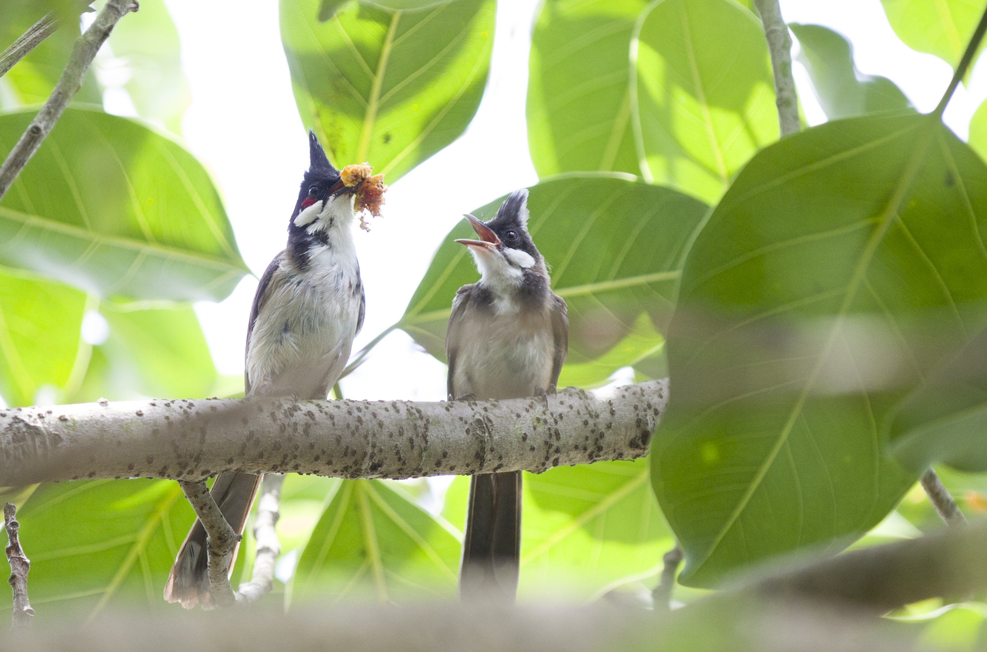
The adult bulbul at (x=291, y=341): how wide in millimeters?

45 millimeters

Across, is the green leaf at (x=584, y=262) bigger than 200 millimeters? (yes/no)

no

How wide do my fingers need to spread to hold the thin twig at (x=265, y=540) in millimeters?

10 millimeters

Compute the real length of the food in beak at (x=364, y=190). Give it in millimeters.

26 millimeters

